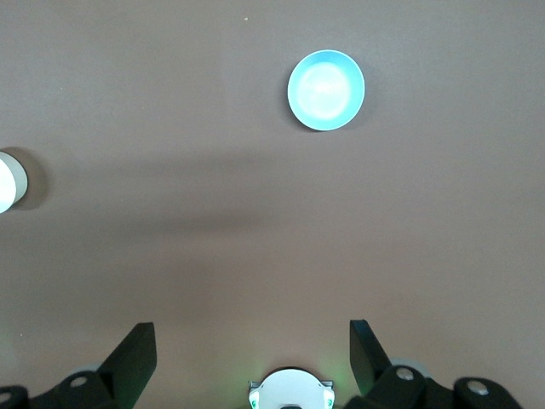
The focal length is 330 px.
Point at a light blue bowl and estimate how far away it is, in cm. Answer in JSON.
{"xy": [326, 85], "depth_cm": 54.3}
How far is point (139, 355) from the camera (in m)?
0.131
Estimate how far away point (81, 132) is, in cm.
58.1
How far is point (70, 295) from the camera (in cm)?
67.8
